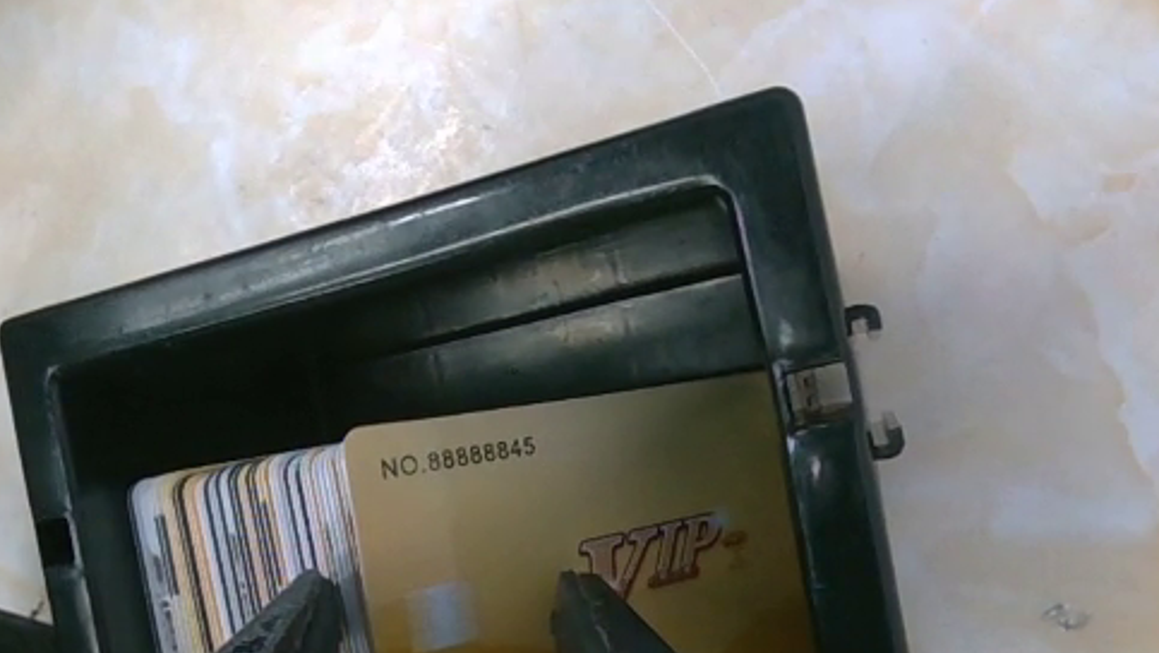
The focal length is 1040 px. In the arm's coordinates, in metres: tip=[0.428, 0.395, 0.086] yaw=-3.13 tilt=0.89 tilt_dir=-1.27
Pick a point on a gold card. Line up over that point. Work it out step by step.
Gold card: pixel (617, 488)
Where the gripper would land: (453, 591)
Offset right in the image ≈ 0.020 m
Offset up in the image ≈ 0.014 m
Image right, in the arm's axes = (cos(yaw), sin(yaw)) = (cos(-3.13), sin(-3.13)) = (-1.000, -0.012)
Image up, in the arm's axes = (-sin(yaw), cos(yaw)) = (0.012, -1.000)
Move = offset right * image right + offset up * image up = 0.020 * (-1.000, -0.012) + 0.014 * (0.012, -1.000) = (-0.020, -0.014) m
Target = tip + move = (0.428, 0.395) + (-0.020, -0.014) = (0.408, 0.381) m
Length of the move = sqrt((-0.020)^2 + (-0.014)^2) = 0.024 m
Lined up to begin with (within 0.02 m)? 0.024 >= 0.02, so no
